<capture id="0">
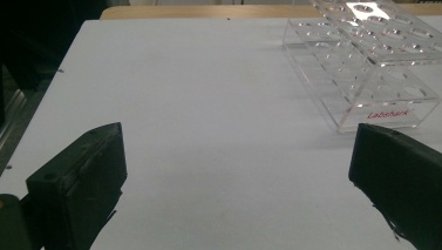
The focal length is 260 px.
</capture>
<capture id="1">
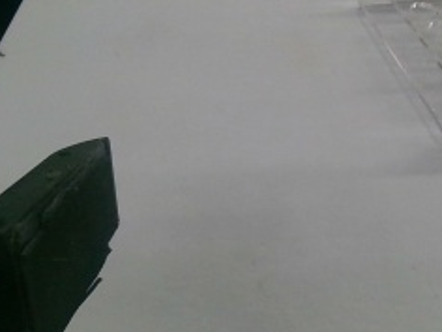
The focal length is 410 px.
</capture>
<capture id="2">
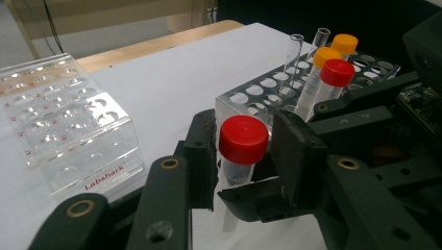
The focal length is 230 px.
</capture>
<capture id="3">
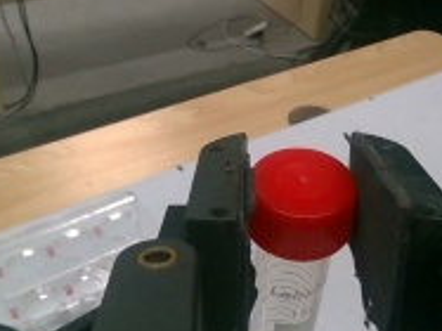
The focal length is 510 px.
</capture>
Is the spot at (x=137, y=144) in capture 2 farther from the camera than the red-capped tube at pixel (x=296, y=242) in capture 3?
yes
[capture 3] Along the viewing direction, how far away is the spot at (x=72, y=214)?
26.6 cm
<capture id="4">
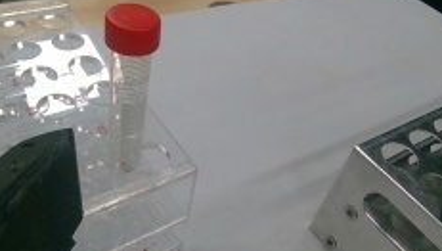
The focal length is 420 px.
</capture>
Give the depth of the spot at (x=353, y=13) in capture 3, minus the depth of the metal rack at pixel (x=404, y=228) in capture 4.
133.3 cm
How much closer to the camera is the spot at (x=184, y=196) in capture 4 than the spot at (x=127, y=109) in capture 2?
12.3 cm
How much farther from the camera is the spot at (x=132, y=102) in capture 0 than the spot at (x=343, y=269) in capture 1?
6.7 cm
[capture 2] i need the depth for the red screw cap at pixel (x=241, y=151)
8.7 cm
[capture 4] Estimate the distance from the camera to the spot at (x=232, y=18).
43.0 cm
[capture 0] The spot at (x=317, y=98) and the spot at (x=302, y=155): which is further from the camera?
the spot at (x=317, y=98)
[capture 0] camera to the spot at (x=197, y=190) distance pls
17.6 cm
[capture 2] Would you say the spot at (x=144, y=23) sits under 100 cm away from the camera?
no
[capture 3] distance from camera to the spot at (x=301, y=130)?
43.7 cm
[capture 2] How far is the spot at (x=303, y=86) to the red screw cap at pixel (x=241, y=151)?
19.0 cm
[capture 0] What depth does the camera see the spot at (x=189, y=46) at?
31.4 cm
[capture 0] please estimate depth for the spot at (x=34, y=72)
115.3 cm
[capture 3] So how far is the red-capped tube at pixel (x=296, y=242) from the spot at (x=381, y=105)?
41.2 cm
